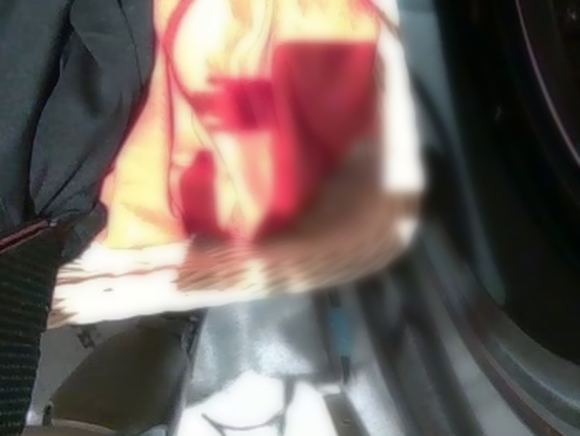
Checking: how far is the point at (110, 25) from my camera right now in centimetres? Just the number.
26.7
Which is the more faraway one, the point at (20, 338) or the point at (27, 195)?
point at (27, 195)
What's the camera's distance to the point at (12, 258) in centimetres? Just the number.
9.0
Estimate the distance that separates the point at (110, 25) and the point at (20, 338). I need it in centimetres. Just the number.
20.2
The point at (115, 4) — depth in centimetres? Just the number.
26.5
